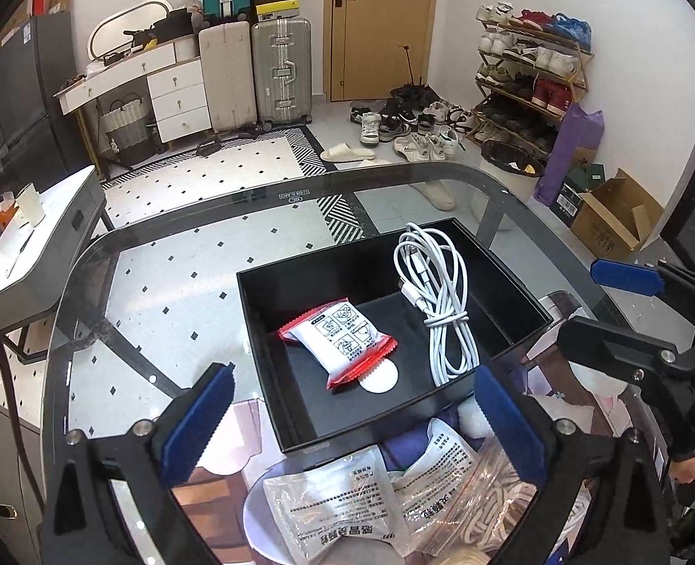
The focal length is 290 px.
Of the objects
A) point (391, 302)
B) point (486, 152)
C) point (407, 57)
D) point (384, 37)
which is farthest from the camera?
point (407, 57)

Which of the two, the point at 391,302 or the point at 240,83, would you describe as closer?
the point at 391,302

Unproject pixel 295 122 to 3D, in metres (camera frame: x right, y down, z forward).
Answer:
(-0.338, -1.013, 1.632)

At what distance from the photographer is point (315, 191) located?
385 mm

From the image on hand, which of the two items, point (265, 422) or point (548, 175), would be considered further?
point (548, 175)

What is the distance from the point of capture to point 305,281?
0.665 feet

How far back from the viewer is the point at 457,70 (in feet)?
5.475

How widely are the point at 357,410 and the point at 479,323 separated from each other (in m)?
0.117

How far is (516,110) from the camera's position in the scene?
49.51 inches

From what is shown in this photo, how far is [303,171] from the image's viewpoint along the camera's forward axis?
1224 millimetres

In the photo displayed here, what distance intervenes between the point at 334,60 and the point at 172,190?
153.8 centimetres

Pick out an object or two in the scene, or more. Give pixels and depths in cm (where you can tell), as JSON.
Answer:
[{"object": "small white disc", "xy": [380, 378], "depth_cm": 20.0}, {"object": "red-and-white packet", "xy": [340, 340], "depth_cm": 19.7}, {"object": "black open box", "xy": [281, 345], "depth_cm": 21.3}, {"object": "coiled white cable", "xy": [439, 307]}]

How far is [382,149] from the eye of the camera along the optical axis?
138.8 centimetres

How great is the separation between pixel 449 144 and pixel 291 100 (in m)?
0.962

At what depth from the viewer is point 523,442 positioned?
6.4 centimetres

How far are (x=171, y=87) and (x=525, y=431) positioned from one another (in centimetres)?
188.8

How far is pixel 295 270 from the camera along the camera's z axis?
193 millimetres

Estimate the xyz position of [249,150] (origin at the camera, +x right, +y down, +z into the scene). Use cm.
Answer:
(-53.2, -70.9, 138.9)
